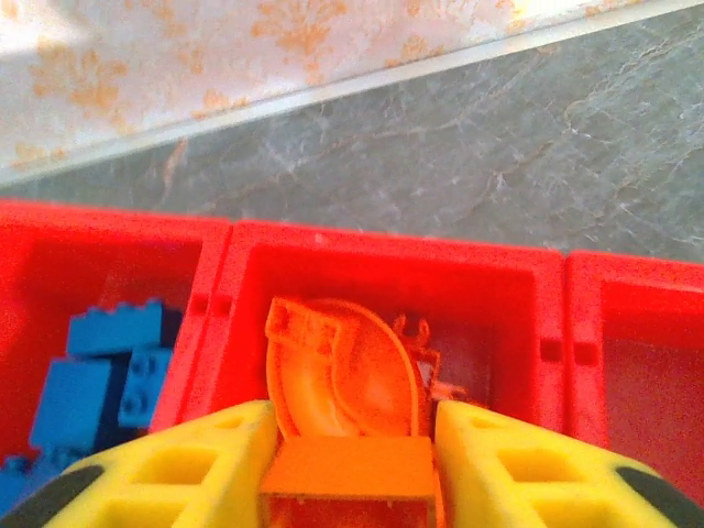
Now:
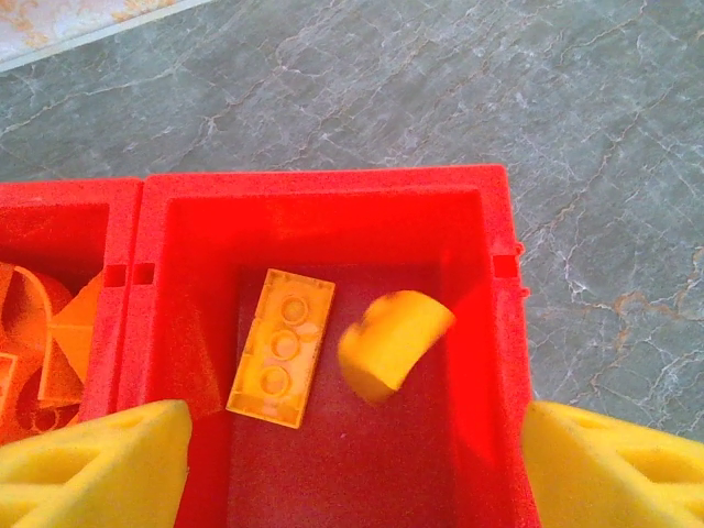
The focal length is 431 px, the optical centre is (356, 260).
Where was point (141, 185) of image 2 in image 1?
[565, 259]
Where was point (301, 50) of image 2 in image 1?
[592, 114]
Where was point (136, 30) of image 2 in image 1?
[420, 79]
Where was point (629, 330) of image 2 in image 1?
out of view
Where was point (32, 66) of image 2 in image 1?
[322, 105]
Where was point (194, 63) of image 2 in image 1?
[479, 116]
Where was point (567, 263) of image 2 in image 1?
out of view
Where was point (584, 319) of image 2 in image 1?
out of view
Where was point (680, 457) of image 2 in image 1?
on the gripper
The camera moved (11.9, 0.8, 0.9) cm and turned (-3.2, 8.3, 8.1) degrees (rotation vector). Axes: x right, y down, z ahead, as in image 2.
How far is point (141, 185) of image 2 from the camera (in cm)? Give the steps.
Same point in image 1: (565, 259)
Lens distortion: small
Corrected for the turn = (565, 259) rotated by (3.2, -8.3, -8.1) degrees = (489, 212)
Parallax in x = 489 - 141 = 348 px
Pixels from centre = 489 - 356 = 133 px
Depth = (focal length × move right - pixels from centre × move ahead) / parallax = (431 × 11.9 - 133 × 0.9) / 348 = (5128.9 - 119.7) / 348 = 5009.2 / 348 = 14.4 cm
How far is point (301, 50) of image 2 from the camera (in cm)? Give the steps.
Same point in image 1: (592, 114)
Lens distortion: small
Corrected for the turn = (592, 114) rotated by (3.2, -8.3, -8.1) degrees = (498, 70)
Parallax in x = 498 - 301 = 197 px
Pixels from centre = 498 - 356 = 142 px
Depth = (focal length × move right - pixels from centre × move ahead) / parallax = (431 × 11.9 - 142 × 0.9) / 197 = (5128.9 - 127.8) / 197 = 5001.1 / 197 = 25.4 cm
